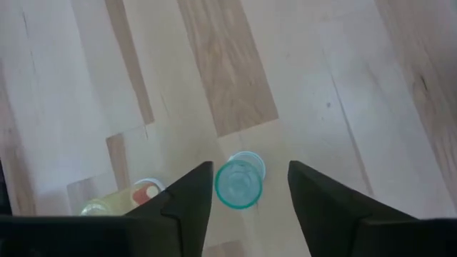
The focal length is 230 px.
You point straight at the teal bottle near (239, 183) after moving 0.6 cm left and 0.5 cm down.
The depth of the teal bottle near (239, 183) is 10.6 cm.
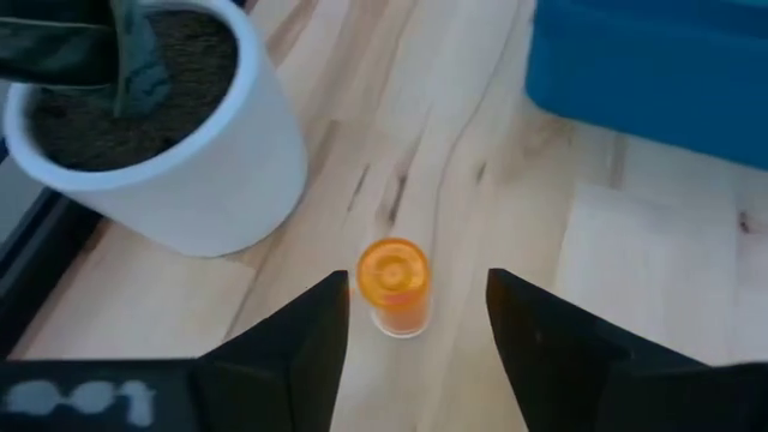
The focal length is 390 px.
You point straight at the white round plant pot near (180, 132) after moving 8.2 cm left and 3.8 cm up.
The depth of the white round plant pot near (180, 132) is 13.5 cm.
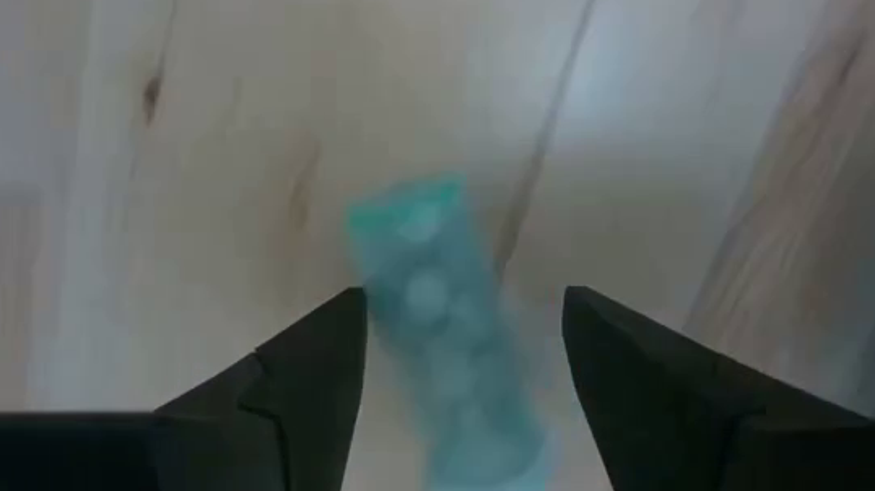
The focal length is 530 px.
You point straight at the teal bottle near (439, 332) after moving 0.5 cm left and 0.8 cm down.
The depth of the teal bottle near (439, 332) is 11.4 cm.
